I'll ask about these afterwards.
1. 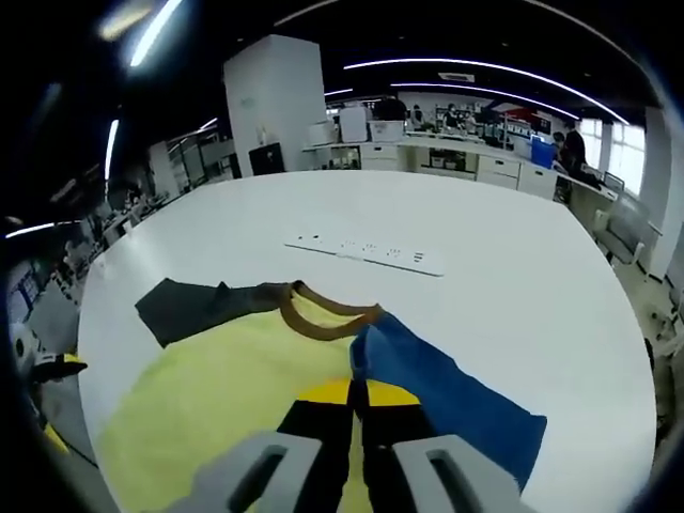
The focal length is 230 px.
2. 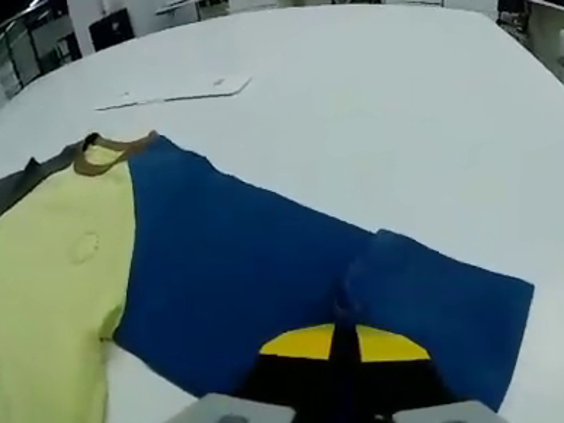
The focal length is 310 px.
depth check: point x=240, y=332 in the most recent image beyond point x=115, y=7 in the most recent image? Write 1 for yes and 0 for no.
0
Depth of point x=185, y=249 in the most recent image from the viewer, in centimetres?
19
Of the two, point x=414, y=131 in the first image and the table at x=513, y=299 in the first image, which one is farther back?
point x=414, y=131 in the first image
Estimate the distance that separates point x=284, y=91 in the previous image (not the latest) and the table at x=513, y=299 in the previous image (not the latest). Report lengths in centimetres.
291
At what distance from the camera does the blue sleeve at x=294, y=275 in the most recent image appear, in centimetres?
17
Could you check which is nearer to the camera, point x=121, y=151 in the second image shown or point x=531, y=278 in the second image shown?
point x=531, y=278 in the second image shown
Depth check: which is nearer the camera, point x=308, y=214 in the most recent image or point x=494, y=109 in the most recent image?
point x=308, y=214 in the most recent image
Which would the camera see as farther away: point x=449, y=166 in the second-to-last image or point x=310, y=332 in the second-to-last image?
point x=449, y=166 in the second-to-last image
